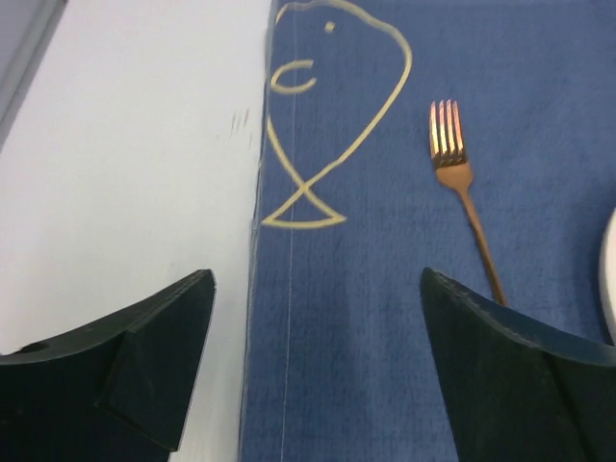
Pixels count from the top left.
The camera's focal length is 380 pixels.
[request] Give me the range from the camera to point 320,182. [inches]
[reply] Approximately 9.6 inches.
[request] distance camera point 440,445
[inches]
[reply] 7.0 inches from the camera.
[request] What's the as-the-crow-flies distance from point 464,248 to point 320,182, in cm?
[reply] The distance is about 9.7 centimetres.
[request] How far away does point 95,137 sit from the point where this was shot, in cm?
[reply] Point 95,137 sits about 26.4 centimetres away.
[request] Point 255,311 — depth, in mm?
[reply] Its depth is about 206 millimetres.
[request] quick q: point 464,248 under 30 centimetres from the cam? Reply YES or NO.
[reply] YES
